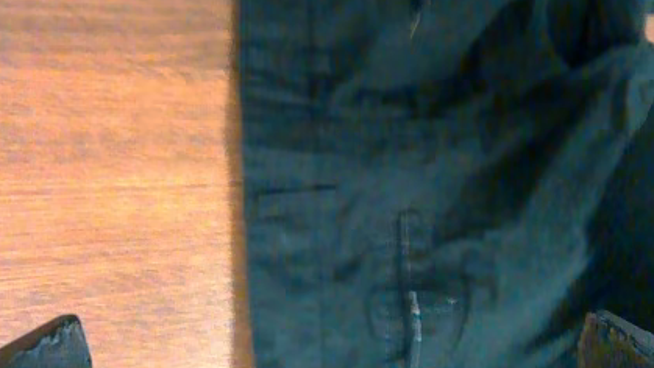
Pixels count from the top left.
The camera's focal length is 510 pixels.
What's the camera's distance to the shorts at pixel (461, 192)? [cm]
I'd say 33.5 cm.

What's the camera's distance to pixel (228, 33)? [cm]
I'd say 27.2 cm.

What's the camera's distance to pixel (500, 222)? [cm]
I'd say 34.0 cm.

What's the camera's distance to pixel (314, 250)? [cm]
I'd say 28.4 cm.

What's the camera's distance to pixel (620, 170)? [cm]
I'd say 37.4 cm.

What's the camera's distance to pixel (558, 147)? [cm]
I'd say 35.9 cm.

